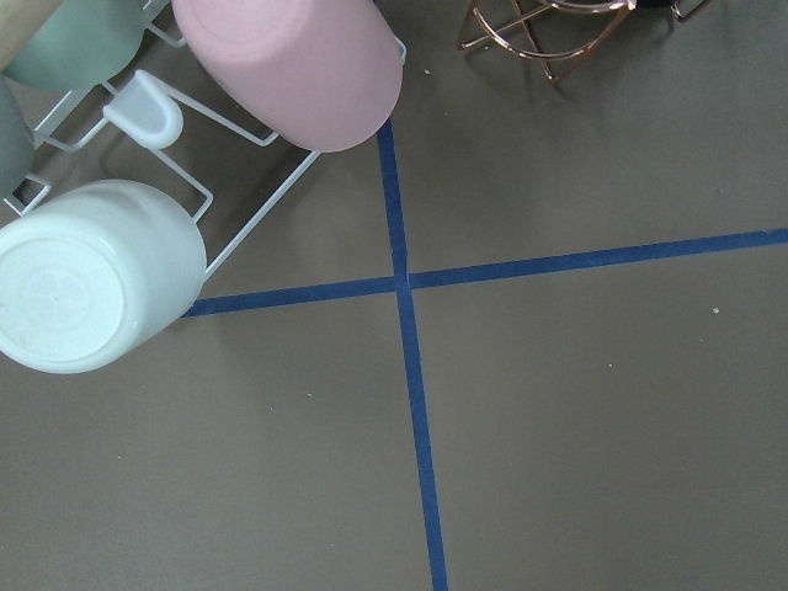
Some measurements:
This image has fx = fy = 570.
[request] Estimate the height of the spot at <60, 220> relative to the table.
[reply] 6.4 in.
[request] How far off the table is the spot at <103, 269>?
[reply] 6.3 in.
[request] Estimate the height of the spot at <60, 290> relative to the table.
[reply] 6.4 in.
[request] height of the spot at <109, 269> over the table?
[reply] 6.3 in.
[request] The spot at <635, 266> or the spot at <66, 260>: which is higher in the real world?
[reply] The spot at <66, 260>.
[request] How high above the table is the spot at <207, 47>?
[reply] 6.1 in.
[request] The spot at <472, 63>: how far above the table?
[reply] 0.0 in.
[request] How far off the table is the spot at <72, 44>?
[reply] 4.2 in.
